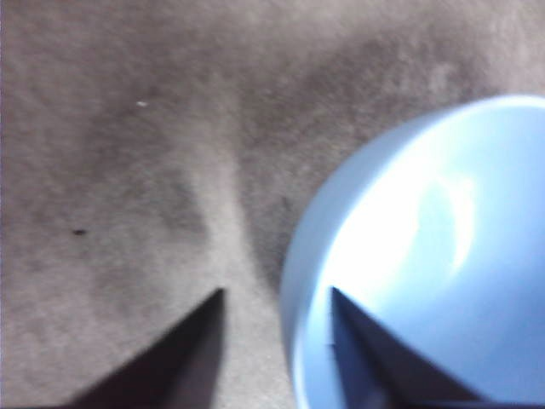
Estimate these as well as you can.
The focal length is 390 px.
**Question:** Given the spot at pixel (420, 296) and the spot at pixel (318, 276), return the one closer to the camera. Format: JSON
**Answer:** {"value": "spot at pixel (318, 276)"}

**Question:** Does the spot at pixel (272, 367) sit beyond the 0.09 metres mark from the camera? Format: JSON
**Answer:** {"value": true}

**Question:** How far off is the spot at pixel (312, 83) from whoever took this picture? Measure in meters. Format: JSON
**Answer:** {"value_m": 0.15}

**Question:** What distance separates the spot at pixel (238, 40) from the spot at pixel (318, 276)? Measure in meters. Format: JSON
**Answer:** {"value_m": 0.09}

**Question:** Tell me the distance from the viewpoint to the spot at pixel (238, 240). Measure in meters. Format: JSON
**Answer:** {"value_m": 0.15}

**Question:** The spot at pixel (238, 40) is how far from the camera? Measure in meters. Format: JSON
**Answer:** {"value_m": 0.13}

